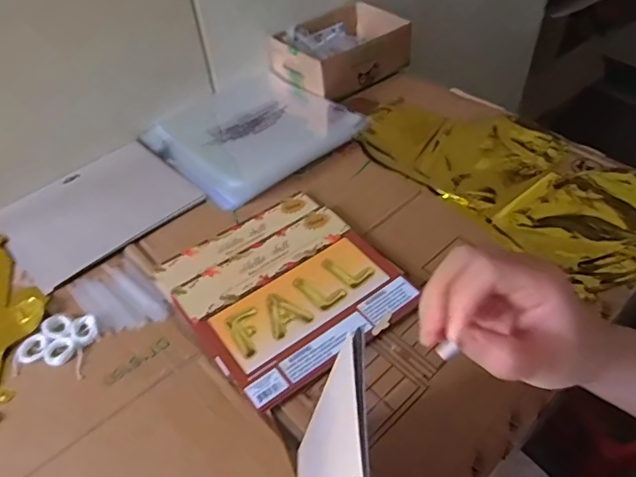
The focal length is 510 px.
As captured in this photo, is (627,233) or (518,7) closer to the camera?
(627,233)

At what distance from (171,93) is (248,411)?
48.6 cm

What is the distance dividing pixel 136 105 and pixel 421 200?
1.359 feet

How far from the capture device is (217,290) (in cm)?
52.5

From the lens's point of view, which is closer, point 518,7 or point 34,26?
point 34,26

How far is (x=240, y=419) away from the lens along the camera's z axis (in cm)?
43.7

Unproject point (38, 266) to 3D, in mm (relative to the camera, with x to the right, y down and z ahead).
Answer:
(-342, 34, 635)

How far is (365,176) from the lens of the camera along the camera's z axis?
0.655 meters

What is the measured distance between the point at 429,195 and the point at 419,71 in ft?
3.050

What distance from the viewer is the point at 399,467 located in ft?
1.337

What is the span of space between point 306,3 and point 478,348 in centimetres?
131.2

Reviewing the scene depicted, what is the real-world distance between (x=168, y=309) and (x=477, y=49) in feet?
3.869

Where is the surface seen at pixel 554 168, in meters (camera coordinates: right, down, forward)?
(0.308, -0.091, 0.656)

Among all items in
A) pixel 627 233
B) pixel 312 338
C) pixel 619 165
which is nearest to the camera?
pixel 312 338

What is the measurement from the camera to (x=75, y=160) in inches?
27.17

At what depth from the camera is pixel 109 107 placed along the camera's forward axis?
69.7cm

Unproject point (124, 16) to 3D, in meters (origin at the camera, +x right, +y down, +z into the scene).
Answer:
(-0.250, -0.286, 0.668)

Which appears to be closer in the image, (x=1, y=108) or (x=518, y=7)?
(x=1, y=108)

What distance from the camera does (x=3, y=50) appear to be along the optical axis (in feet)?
1.977

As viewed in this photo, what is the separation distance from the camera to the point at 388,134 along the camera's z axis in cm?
70.2

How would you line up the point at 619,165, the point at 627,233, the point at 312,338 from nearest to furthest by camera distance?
1. the point at 312,338
2. the point at 627,233
3. the point at 619,165

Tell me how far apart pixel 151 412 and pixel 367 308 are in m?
0.217

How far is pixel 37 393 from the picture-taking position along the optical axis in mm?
469
